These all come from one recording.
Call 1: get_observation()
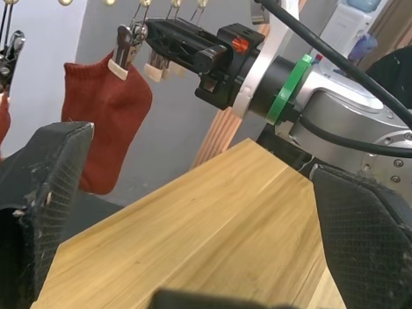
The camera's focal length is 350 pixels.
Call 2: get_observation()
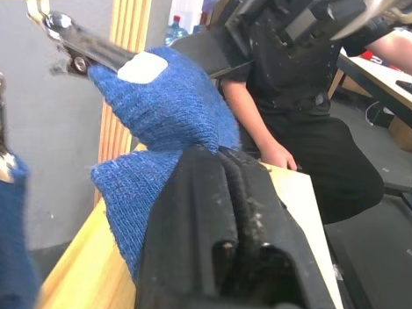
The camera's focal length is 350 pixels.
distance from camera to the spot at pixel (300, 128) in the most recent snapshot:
96 cm
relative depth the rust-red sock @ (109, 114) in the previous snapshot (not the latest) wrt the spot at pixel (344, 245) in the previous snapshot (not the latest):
23 cm
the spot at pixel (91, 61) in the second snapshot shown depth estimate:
13 cm
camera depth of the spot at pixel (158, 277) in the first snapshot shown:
41 cm
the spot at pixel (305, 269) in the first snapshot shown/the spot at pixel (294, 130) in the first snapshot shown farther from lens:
the spot at pixel (305, 269) in the first snapshot shown
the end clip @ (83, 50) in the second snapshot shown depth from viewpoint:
13 cm
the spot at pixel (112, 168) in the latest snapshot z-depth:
11 cm
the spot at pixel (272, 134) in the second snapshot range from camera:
96 cm
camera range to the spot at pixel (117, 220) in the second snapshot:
9 cm
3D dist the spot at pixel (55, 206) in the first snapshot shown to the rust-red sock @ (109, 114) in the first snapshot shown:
26 cm
